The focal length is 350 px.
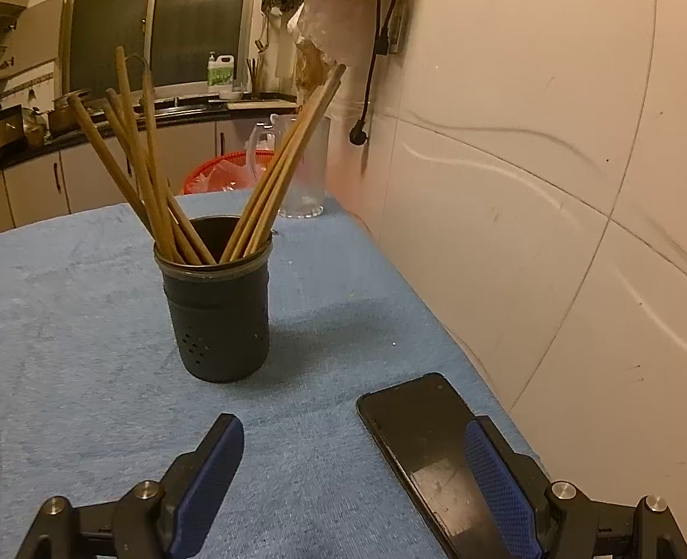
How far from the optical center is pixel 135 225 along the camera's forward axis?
468mm

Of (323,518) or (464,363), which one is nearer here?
(323,518)

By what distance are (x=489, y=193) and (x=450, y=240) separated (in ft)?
0.345

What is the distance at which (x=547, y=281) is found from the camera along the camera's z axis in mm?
325

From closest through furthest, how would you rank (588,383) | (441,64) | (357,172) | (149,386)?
1. (149,386)
2. (588,383)
3. (441,64)
4. (357,172)

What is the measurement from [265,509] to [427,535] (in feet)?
0.313

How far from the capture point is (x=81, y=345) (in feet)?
0.827

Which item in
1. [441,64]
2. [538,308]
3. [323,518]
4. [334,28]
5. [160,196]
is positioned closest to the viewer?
[323,518]

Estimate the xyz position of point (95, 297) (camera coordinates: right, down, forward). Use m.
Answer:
(-0.268, 0.011, 0.312)

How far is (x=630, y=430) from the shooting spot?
21.4 centimetres

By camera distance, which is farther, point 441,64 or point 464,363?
point 441,64

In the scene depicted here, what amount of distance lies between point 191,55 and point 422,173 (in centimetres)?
184.1

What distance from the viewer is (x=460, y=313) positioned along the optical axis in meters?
0.477

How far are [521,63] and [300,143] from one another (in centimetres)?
29.4

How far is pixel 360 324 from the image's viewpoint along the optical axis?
1.060 feet

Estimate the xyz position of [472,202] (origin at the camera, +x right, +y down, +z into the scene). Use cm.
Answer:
(16.7, -10.4, 43.4)

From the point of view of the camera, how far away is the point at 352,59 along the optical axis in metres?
0.626

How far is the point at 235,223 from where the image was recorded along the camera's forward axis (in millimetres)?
258

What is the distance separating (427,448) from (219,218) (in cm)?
22.1

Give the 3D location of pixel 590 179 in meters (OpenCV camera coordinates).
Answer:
(0.226, -0.101, 0.259)

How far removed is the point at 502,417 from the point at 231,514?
0.208 m

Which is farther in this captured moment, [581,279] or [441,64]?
[441,64]

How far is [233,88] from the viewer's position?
1.722 m
